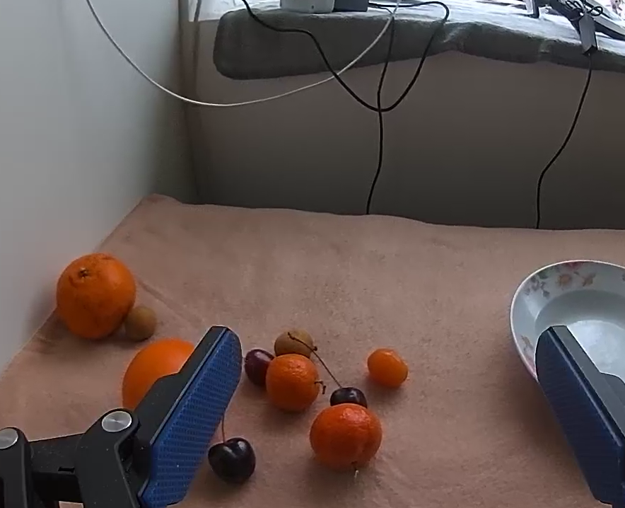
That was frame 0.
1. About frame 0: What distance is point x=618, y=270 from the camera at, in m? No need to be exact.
0.32 meters
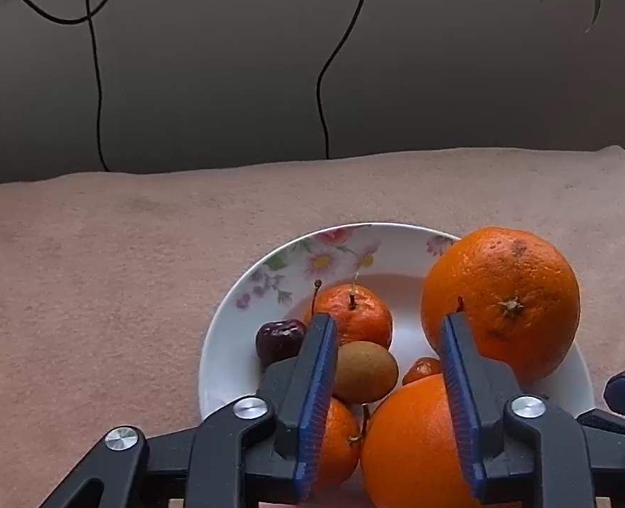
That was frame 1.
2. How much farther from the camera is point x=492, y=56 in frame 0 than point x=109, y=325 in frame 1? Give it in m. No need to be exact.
0.24 meters
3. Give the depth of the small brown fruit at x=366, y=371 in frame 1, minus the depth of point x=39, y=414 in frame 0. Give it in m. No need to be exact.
-0.09 meters
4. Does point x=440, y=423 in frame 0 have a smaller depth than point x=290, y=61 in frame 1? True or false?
true
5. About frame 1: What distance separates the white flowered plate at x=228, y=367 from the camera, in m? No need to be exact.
0.18 meters
